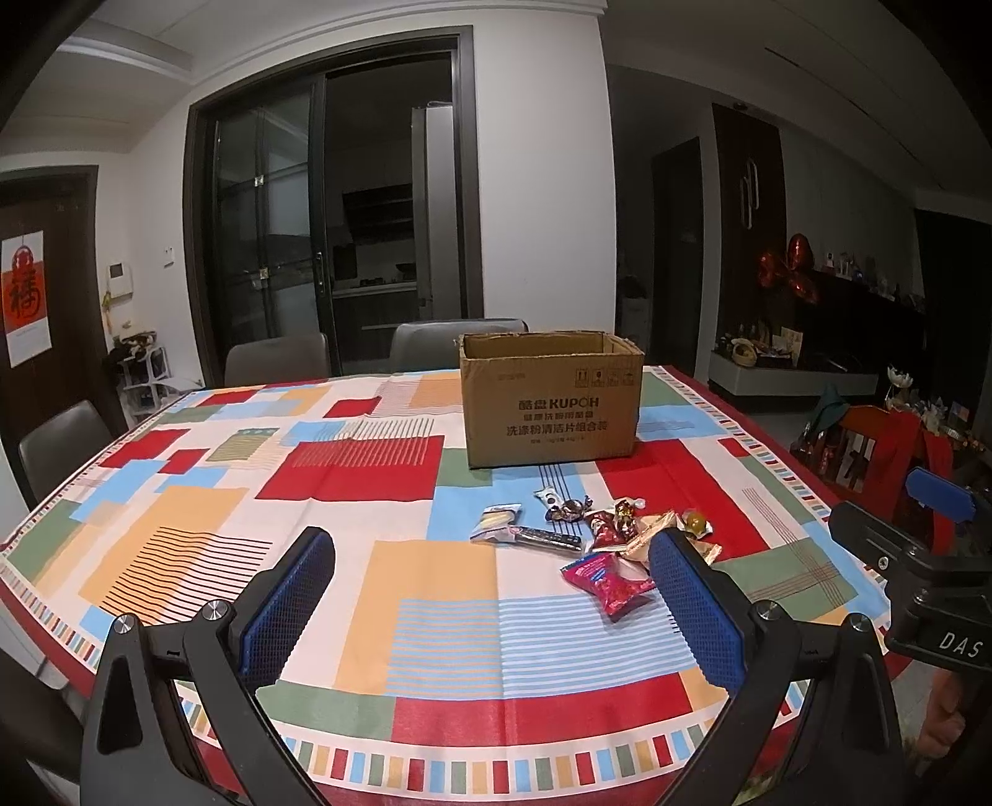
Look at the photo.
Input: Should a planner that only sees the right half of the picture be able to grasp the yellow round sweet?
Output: yes
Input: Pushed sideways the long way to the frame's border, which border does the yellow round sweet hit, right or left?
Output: left
